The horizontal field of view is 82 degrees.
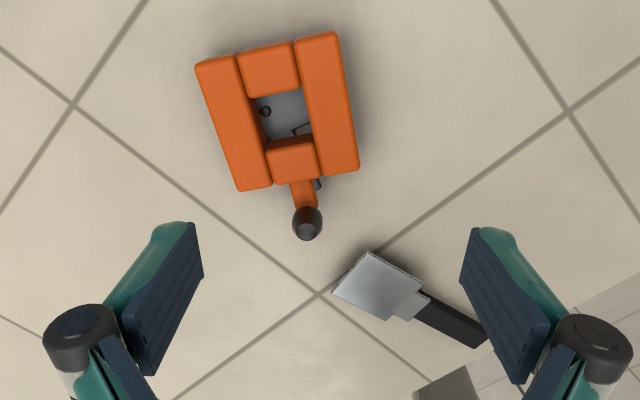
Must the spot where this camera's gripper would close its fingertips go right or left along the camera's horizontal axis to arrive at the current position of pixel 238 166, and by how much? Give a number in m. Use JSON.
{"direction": "left", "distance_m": 0.049}

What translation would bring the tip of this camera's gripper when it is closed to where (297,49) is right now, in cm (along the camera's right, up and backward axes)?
(-1.5, 8.9, -3.7)

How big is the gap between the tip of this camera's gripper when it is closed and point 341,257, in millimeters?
128

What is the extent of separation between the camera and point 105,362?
80 millimetres

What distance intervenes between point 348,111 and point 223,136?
6.7cm

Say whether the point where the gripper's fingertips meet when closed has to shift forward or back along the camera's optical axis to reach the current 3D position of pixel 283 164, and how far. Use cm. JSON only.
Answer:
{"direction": "forward", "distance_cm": 6.6}

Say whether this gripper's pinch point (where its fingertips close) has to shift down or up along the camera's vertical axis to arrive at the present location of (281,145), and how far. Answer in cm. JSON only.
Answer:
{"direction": "up", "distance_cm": 4.8}

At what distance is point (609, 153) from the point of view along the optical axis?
220 mm

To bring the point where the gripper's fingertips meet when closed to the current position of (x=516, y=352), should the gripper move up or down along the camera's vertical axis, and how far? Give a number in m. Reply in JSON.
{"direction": "down", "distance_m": 0.022}

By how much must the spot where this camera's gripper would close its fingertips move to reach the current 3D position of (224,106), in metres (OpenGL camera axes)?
(-0.053, 0.066, -0.051)

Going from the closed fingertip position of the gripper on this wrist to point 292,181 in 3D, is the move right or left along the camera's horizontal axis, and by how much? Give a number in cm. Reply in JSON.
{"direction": "left", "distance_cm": 2.0}

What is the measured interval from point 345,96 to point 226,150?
0.227 ft

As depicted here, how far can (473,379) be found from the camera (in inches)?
61.38

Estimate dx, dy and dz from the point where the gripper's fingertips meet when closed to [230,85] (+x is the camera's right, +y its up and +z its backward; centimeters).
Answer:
(-4.8, 7.5, -4.6)

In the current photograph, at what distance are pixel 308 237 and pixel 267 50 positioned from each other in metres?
0.10

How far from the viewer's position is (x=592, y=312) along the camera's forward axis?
136.4 cm

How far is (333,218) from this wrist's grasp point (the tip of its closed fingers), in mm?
110

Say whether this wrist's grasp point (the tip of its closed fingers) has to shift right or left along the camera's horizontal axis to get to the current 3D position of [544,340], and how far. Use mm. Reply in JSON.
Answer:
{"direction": "right", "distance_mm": 52}

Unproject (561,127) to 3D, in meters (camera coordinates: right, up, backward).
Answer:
(0.140, 0.042, -0.213)

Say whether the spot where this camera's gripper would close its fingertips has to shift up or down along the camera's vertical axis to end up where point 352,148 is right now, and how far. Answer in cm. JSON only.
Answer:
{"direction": "up", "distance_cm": 4.6}
